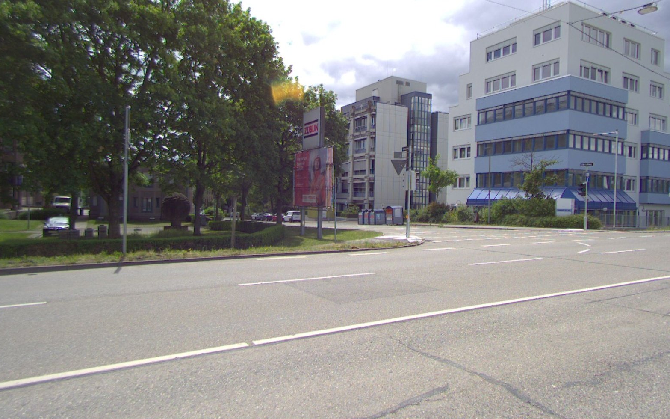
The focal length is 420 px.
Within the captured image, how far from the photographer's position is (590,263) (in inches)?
420

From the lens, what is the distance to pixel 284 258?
11.2 m

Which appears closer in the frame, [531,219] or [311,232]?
[311,232]

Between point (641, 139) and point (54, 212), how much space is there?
2610 inches

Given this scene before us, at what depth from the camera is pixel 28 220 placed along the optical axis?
131 ft

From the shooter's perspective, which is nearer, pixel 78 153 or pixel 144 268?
pixel 144 268

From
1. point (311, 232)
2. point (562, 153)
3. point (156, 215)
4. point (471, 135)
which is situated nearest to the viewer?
point (311, 232)

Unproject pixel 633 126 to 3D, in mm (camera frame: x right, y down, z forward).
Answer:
(34368, -9149, 49360)

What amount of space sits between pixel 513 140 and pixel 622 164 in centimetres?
1290

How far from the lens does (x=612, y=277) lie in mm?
8603

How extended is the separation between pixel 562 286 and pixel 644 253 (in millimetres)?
7760

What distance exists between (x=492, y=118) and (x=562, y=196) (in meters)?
17.9

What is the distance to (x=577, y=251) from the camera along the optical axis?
13122mm

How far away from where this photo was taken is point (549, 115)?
4292 cm

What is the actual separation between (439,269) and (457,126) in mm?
48870

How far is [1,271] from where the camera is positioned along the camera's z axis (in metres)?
8.35

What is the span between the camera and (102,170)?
20106mm

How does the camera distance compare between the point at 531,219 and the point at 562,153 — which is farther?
the point at 562,153

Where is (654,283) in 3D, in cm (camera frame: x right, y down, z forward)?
(596, 132, 809)

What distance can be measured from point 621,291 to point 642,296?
44cm

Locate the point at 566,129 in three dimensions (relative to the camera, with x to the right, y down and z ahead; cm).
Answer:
(2262, -748, 4173)

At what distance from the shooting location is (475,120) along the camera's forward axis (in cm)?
5135

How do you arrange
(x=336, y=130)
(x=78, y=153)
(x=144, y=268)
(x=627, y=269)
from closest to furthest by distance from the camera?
(x=144, y=268) < (x=627, y=269) < (x=78, y=153) < (x=336, y=130)
